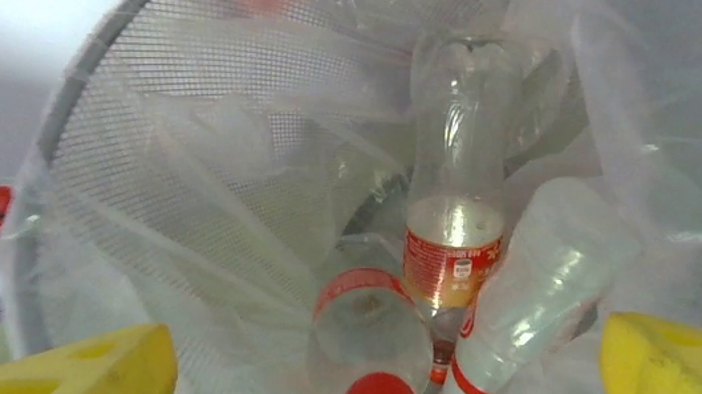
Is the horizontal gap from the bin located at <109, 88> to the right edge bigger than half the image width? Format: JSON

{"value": "yes"}

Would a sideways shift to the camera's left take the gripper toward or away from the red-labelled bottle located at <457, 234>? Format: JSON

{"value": "away from"}

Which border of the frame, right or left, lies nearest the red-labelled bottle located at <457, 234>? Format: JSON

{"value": "right"}

